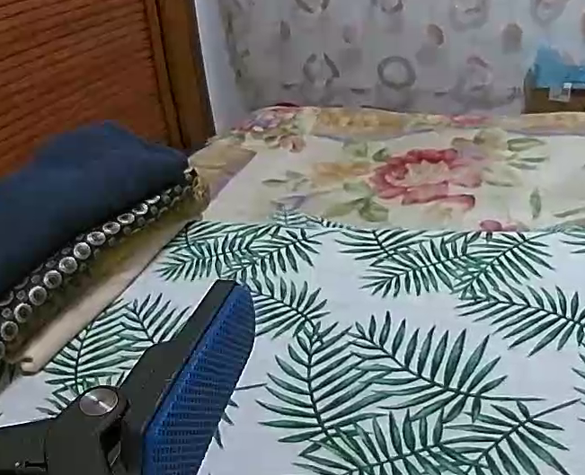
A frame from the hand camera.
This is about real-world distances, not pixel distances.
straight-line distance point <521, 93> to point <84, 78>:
151.5cm
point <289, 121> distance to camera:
148.4cm
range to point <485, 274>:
39.3cm
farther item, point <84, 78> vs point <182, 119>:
point <182, 119>
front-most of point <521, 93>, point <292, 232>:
point <292, 232>
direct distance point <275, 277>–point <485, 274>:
15.7cm
